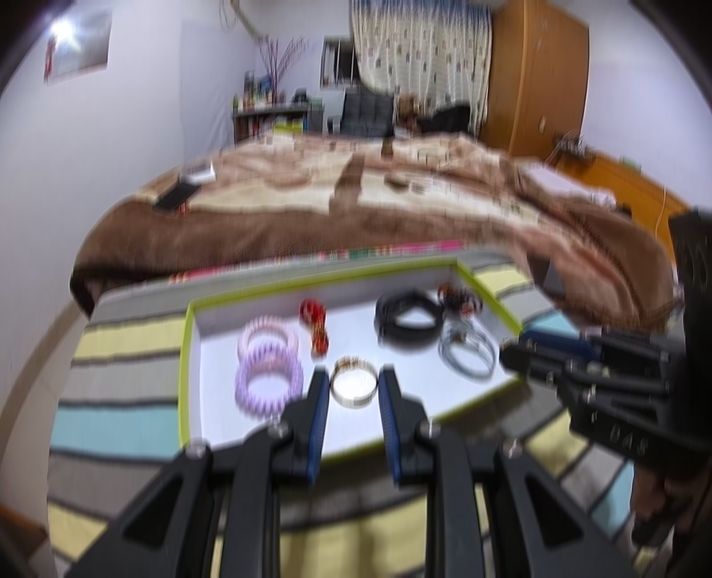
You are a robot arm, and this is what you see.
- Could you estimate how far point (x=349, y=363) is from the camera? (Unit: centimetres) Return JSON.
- {"result_cm": 13}
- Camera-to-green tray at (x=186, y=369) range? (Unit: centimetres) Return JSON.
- {"result_cm": 17}
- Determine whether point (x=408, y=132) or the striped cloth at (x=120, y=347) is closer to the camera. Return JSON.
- {"result": "striped cloth at (x=120, y=347)"}
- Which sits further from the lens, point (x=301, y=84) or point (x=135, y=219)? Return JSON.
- {"result": "point (x=301, y=84)"}
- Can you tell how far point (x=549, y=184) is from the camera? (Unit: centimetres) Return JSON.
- {"result_cm": 105}
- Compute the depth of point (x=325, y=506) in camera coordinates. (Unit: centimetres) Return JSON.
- {"result_cm": 13}
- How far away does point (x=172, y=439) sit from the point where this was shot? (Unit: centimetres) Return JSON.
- {"result_cm": 15}
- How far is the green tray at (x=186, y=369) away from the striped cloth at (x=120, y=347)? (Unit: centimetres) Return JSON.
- {"result_cm": 12}
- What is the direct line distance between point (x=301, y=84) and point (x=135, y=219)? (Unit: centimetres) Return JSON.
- {"result_cm": 235}
